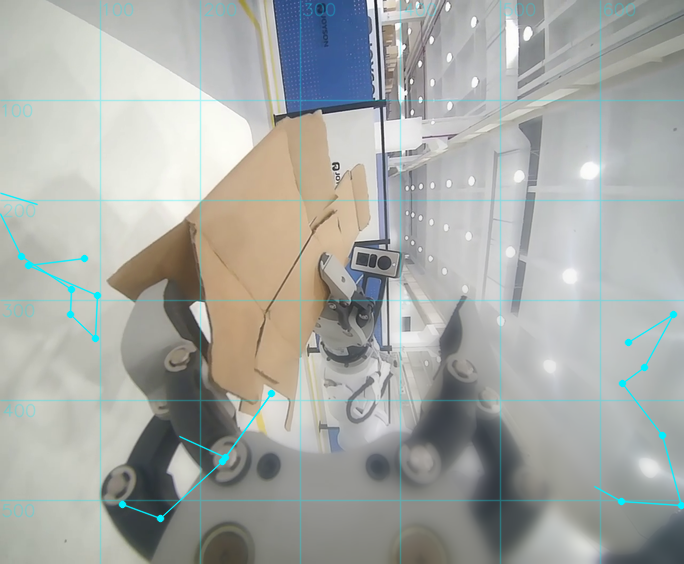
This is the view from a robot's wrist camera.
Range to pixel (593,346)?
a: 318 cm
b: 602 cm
a: 318 cm
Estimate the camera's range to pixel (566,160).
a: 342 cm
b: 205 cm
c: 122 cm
a: 342 cm
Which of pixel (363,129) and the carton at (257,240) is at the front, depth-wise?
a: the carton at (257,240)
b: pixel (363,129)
a: the carton at (257,240)
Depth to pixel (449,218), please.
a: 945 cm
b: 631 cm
b: 631 cm
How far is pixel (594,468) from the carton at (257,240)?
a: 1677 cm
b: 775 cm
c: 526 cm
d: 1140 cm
c: 526 cm
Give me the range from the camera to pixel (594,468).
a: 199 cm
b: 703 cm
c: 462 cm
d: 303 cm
d: 303 cm
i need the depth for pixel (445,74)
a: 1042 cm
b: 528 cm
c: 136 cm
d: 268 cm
b: 528 cm
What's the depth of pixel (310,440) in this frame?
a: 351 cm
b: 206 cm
a: 351 cm
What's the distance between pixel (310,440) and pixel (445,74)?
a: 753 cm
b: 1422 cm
a: 753 cm
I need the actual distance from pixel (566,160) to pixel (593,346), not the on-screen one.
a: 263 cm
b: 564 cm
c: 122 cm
a: 263 cm
